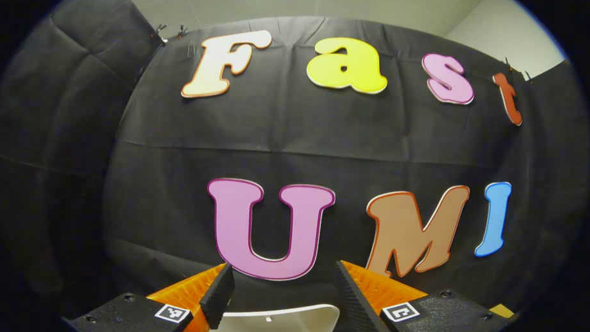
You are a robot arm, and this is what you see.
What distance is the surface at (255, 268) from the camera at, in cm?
44.0 cm
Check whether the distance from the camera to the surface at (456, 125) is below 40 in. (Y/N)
Y
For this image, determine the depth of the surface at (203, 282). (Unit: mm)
103 mm
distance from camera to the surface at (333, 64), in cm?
50.0 cm
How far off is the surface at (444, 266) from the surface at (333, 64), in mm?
716 mm
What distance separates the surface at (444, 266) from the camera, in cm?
38.1 cm
